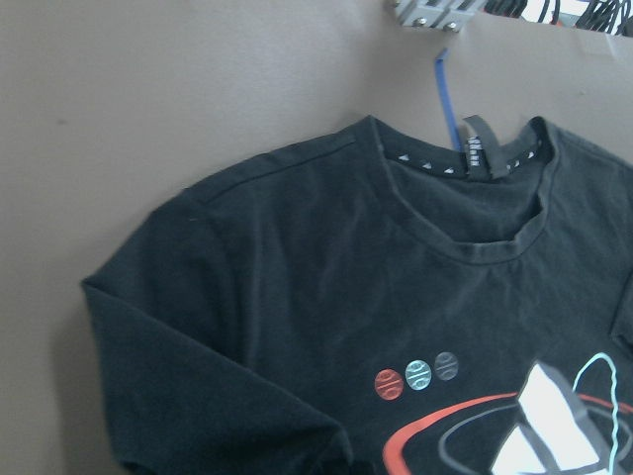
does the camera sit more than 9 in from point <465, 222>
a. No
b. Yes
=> b
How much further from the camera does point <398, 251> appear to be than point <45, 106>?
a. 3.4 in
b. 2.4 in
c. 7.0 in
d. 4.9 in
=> b
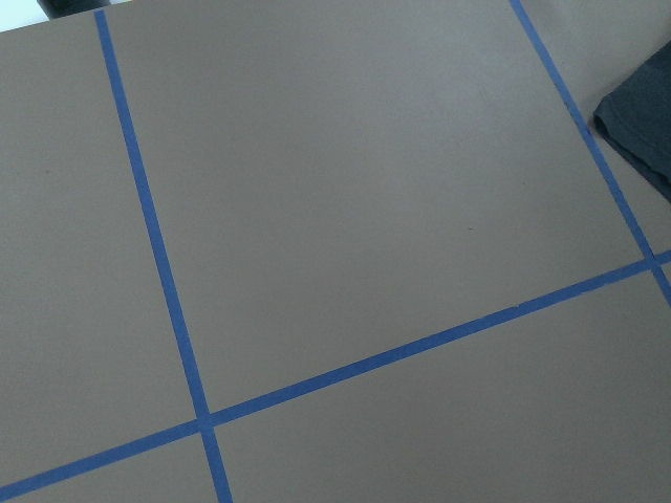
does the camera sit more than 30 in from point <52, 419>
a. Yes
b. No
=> b
